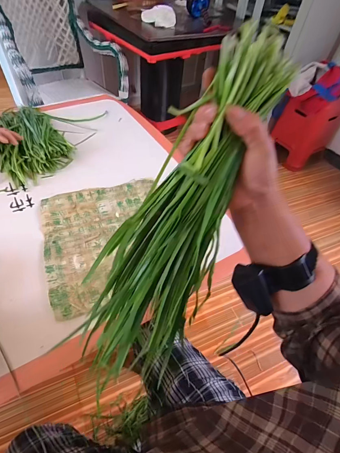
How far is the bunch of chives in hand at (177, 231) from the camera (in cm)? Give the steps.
Edge pixels: (279, 31), (96, 397)
True size ≈ 41.4 cm
Apparent size = √((279 - 96)² + (397 - 31)²) = 409 px
Focal length ≈ 250 px
Depth = focal length · true size / apparent size = 250 · 41.4 / 409 = 25.3 cm
